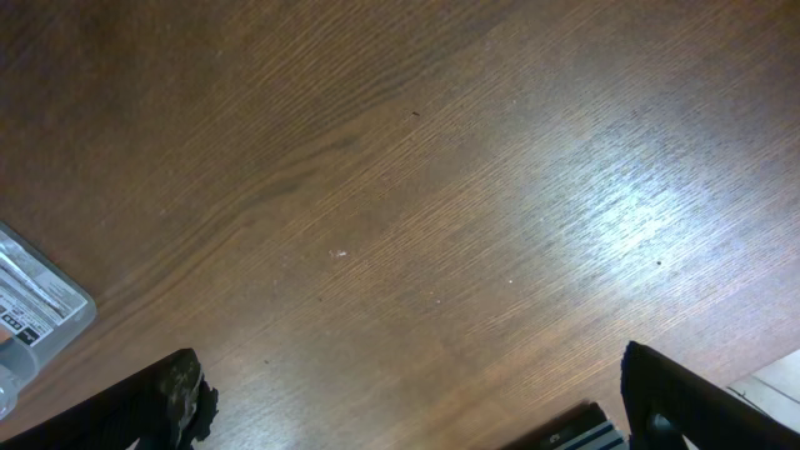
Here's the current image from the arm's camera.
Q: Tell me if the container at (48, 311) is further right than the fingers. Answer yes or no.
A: No.
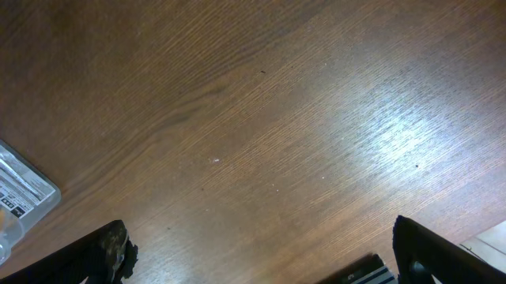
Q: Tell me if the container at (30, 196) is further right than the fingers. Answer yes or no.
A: No.
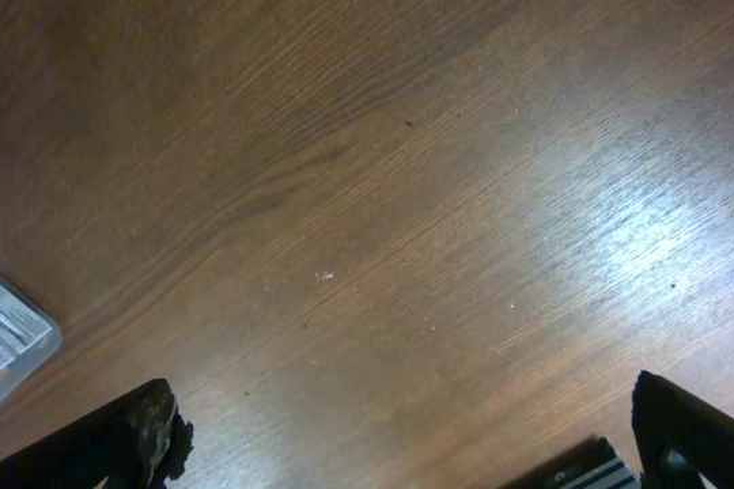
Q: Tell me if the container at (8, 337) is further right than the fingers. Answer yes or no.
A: No.
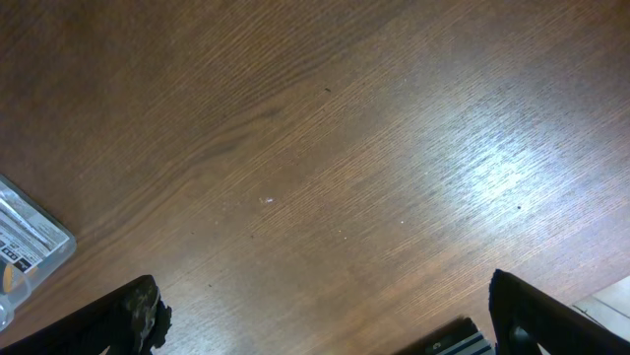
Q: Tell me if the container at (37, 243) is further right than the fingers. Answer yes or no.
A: No.
